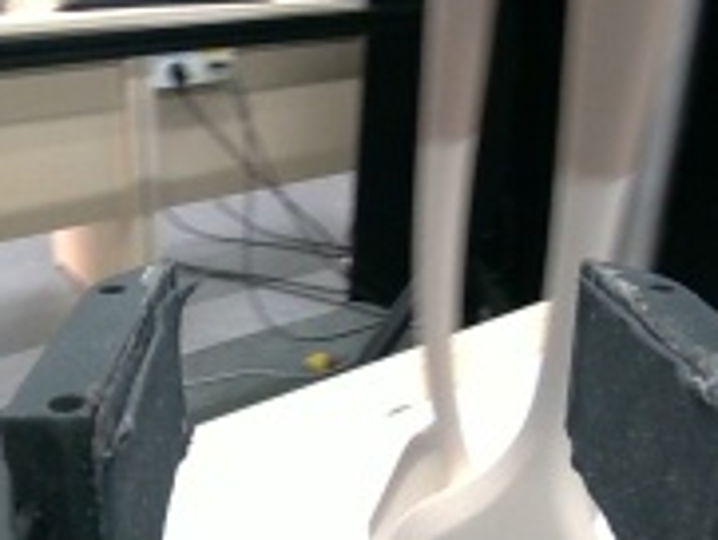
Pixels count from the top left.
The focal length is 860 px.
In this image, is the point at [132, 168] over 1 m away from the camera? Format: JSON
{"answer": true}
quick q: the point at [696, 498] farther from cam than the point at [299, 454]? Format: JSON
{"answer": false}
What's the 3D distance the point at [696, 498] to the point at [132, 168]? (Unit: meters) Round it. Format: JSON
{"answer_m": 1.8}
